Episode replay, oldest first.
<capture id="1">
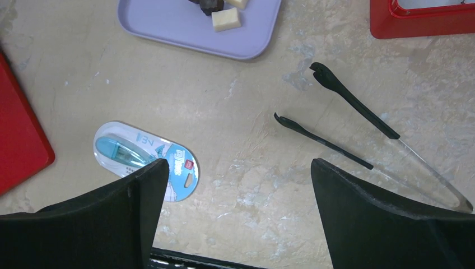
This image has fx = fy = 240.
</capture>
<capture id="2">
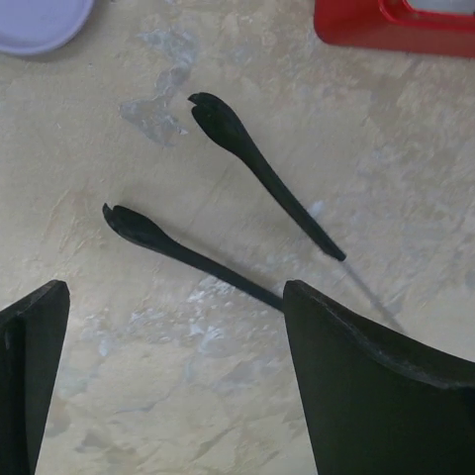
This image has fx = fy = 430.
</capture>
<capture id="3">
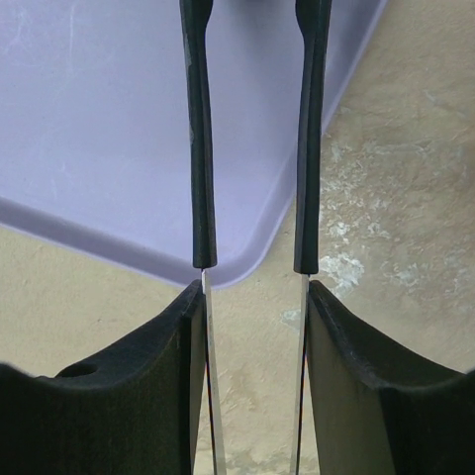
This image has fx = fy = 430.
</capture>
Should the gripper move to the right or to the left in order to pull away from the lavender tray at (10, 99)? right
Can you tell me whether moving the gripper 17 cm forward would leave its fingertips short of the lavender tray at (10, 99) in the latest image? no
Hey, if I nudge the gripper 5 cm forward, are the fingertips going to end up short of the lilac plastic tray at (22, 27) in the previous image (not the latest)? yes
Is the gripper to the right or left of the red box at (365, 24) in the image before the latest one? left
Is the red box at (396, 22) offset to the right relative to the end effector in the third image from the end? yes
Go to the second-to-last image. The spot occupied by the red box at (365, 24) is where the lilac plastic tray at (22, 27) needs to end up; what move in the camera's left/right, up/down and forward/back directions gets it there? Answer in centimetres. right by 16.0 cm, up by 0.0 cm, back by 0.3 cm
